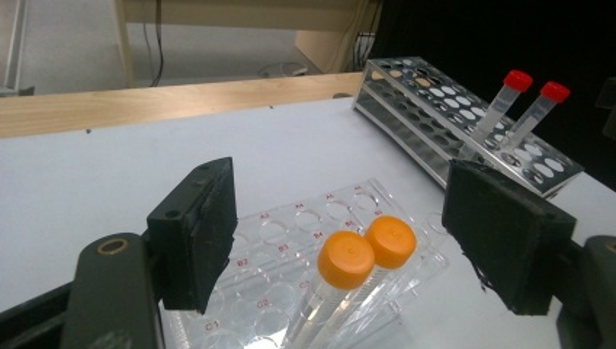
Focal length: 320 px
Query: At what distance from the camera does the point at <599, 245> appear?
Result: Around 6.0 cm.
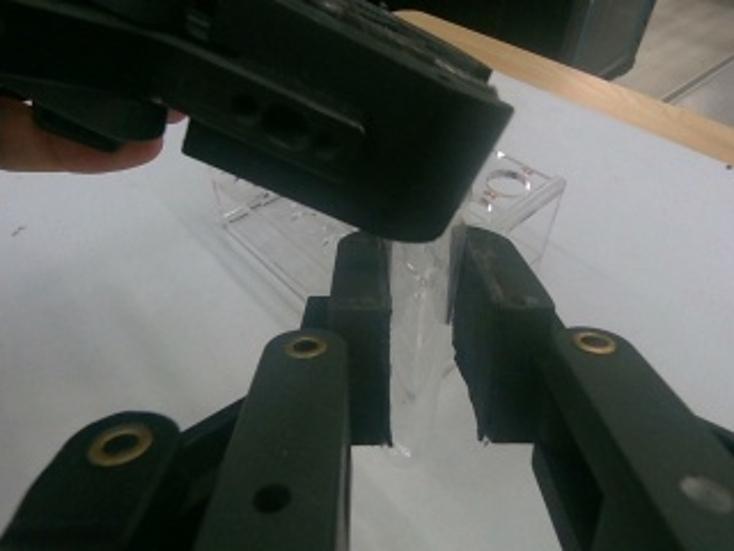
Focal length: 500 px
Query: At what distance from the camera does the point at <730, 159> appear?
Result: Around 36.9 cm.
